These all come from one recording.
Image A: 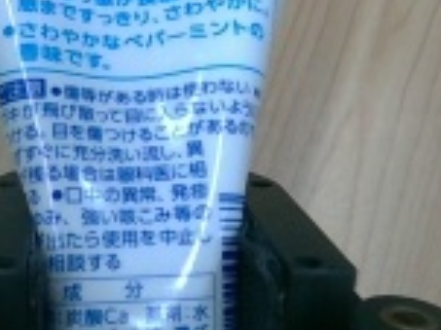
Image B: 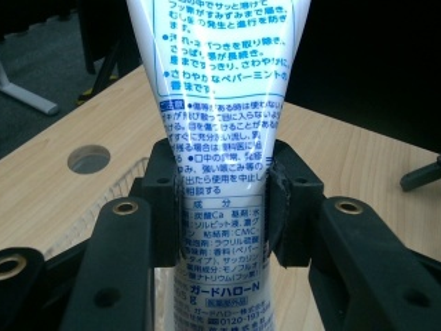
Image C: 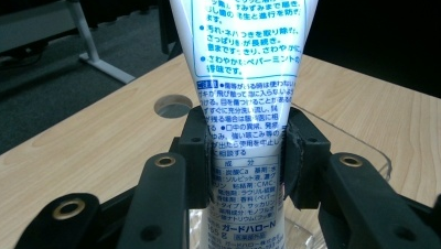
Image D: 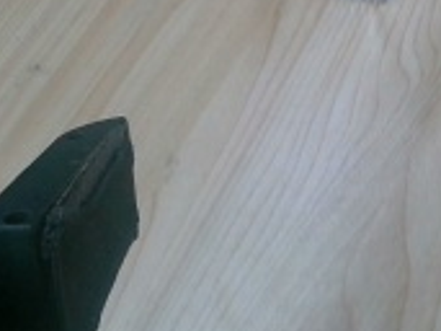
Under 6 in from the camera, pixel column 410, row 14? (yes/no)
No
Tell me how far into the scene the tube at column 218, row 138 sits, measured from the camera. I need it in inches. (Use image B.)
It's roughly 3.5 in from the lens.
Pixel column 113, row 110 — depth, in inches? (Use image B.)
Estimated at 16.1 in.
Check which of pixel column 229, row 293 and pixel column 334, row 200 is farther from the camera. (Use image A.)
It's pixel column 334, row 200.
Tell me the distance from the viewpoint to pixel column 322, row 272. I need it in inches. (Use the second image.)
I'd estimate 3.1 in.
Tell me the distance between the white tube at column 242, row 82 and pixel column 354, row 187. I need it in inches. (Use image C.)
Straight line: 1.9 in.
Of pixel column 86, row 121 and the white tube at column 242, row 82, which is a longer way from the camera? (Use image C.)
Pixel column 86, row 121 sits farther back.
